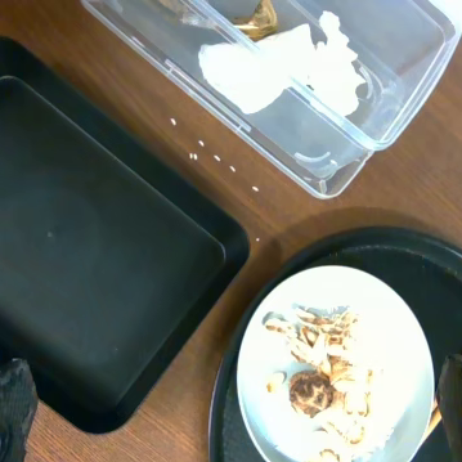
Query: The distance from the gripper fingertips to the shallow black tray @ x=21, y=232 is what? In cm, please.
Result: 29.1
Query: The distance from the gripper fingertips to the plate @ x=393, y=337 is what? In cm, please.
Result: 32.5
